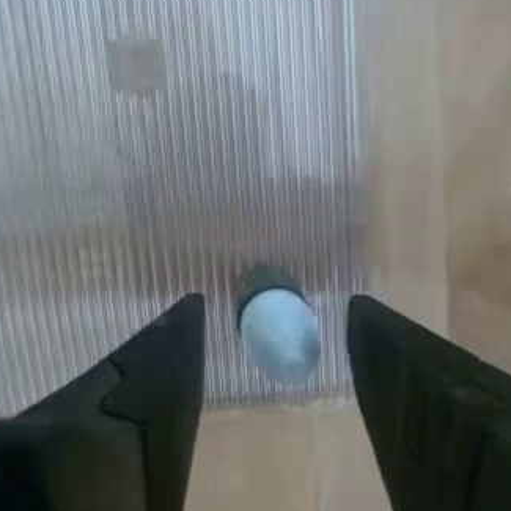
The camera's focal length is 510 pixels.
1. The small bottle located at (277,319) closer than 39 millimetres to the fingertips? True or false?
True.
